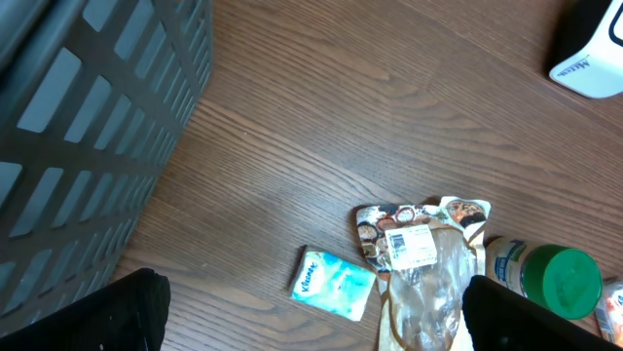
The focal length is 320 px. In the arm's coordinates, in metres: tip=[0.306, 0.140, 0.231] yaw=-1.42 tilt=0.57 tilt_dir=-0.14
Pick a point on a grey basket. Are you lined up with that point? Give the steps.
Grey basket: at (107, 58)
Spot straight below the gripper: (270, 227)
Gap right in the picture ≈ -0.075 m
Gap up in the picture ≈ 0.081 m
Picture right, in the arm's axes = (cos(yaw), sin(yaw)) = (cos(-1.42), sin(-1.42)) = (0.150, -0.989)
Picture up, in the arm's axes = (-sin(yaw), cos(yaw)) = (0.989, 0.150)
Move = gap right · picture right + gap up · picture up = -0.075 · (0.150, -0.989) + 0.081 · (0.989, 0.150) = (0.069, 0.086) m
New position = tip + move = (0.306, 0.140) + (0.069, 0.086) = (0.375, 0.226) m
Distance to move = √(0.069² + 0.086²) = 0.110 m
Lined up (within 0.02 m)? 0.110 ≥ 0.02, so no
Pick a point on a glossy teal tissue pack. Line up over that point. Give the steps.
Glossy teal tissue pack: at (332, 283)
Spot straight below the gripper: (270, 227)
Gap right in the picture ≈ 0.061 m
Gap up in the picture ≈ -0.052 m
Picture right, in the arm's axes = (cos(yaw), sin(yaw)) = (cos(-1.42), sin(-1.42)) = (0.150, -0.989)
Picture up, in the arm's axes = (-sin(yaw), cos(yaw)) = (0.989, 0.150)
Move = gap right · picture right + gap up · picture up = 0.061 · (0.150, -0.989) + (-0.052) · (0.989, 0.150) = (-0.042, -0.068) m
New position = tip + move = (0.306, 0.140) + (-0.042, -0.068) = (0.264, 0.072) m
Distance to move = √((-0.042)² + (-0.068)²) = 0.080 m
Lined up already (within 0.02 m)? 0.080 ≥ 0.02, so no
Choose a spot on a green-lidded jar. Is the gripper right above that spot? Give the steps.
Green-lidded jar: at (550, 272)
Spot straight below the gripper: (270, 227)
Gap right in the picture ≈ 0.253 m
Gap up in the picture ≈ -0.036 m
Picture right, in the arm's axes = (cos(yaw), sin(yaw)) = (cos(-1.42), sin(-1.42)) = (0.150, -0.989)
Picture up, in the arm's axes = (-sin(yaw), cos(yaw)) = (0.989, 0.150)
Move = gap right · picture right + gap up · picture up = 0.253 · (0.150, -0.989) + (-0.036) · (0.989, 0.150) = (0.002, -0.256) m
New position = tip + move = (0.306, 0.140) + (0.002, -0.256) = (0.308, -0.116) m
Distance to move = √(0.002² + (-0.256)²) = 0.256 m
Lined up (within 0.02 m)? 0.256 ≥ 0.02, so no
